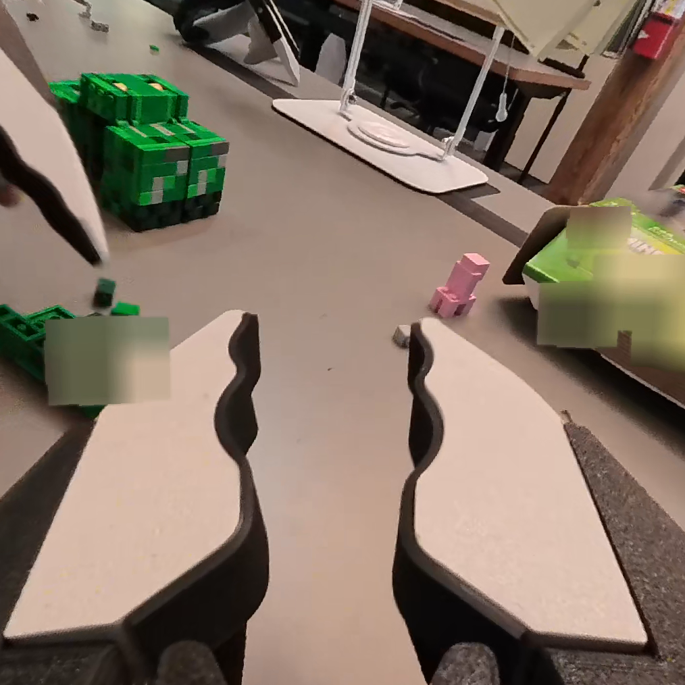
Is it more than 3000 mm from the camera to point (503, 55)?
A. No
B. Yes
A. No
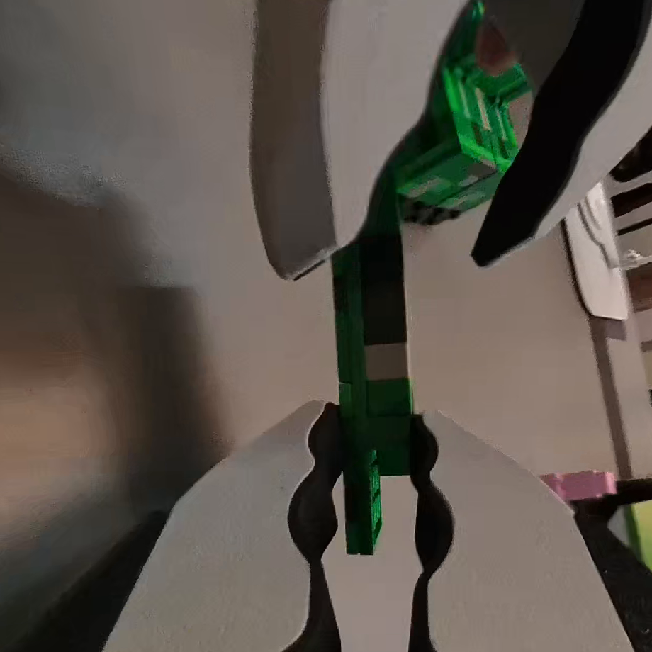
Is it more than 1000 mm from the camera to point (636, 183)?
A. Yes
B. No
A. Yes
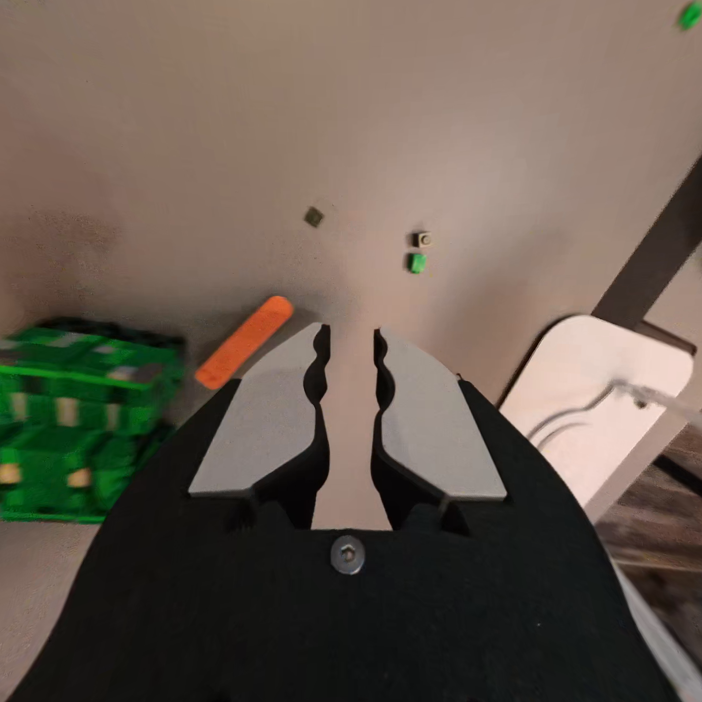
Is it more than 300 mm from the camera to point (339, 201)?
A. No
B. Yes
A. No
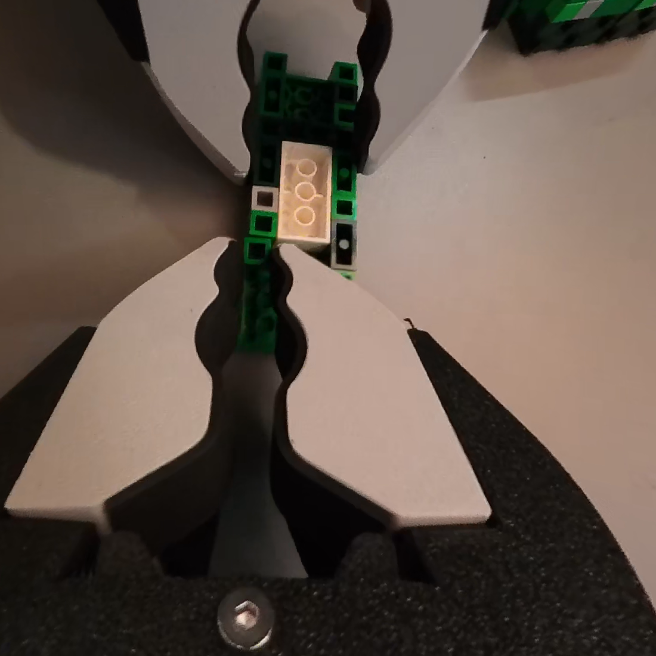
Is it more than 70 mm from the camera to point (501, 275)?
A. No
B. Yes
B. Yes
